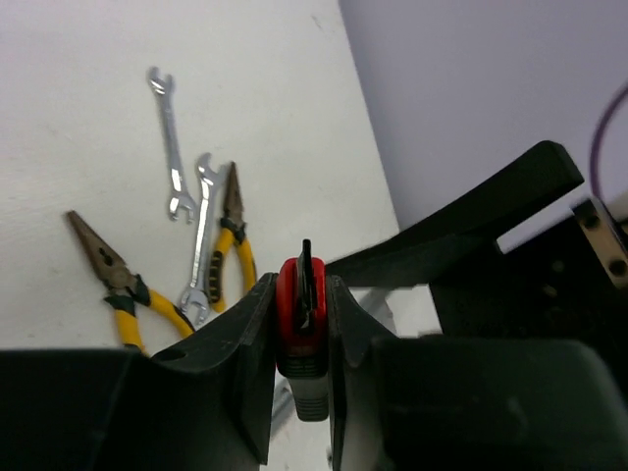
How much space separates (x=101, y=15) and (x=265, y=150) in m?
0.209

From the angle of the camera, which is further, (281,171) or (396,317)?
(396,317)

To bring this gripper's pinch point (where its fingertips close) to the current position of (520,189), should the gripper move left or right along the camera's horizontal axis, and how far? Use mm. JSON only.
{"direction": "right", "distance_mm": 90}

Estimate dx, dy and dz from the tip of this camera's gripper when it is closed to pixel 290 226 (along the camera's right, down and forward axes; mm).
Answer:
(-27, -35, 344)

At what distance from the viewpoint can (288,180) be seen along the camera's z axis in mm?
503

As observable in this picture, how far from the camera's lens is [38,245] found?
264 millimetres

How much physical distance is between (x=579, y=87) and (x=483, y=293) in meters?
0.580

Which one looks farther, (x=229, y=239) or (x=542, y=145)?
(x=229, y=239)

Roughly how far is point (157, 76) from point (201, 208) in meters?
0.131

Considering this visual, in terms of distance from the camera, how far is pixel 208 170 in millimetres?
395

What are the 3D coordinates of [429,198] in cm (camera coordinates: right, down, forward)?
(22.1, -8.3, 75.1)

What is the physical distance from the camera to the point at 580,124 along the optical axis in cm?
60.0

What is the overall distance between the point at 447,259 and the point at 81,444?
0.602 feet

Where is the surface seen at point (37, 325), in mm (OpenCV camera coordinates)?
(-189, 57, 257)

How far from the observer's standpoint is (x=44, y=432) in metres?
0.030

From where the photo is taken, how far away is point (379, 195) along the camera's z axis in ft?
2.367

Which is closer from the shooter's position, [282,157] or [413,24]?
[282,157]

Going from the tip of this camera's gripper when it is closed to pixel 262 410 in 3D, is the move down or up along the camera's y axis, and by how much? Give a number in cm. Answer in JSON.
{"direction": "down", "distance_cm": 3.4}

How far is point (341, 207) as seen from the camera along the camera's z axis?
0.606m

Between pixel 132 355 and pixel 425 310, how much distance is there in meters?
0.829

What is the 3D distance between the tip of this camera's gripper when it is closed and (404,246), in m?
0.056

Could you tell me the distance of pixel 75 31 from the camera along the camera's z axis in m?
0.304

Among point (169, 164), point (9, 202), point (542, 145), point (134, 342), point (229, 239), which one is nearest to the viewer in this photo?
point (542, 145)

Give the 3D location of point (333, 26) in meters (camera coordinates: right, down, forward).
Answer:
(0.029, -0.374, 0.664)

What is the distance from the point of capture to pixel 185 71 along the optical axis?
38.9cm

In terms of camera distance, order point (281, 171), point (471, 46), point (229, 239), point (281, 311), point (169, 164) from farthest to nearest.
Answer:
point (471, 46)
point (281, 171)
point (229, 239)
point (169, 164)
point (281, 311)

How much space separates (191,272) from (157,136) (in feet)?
0.425
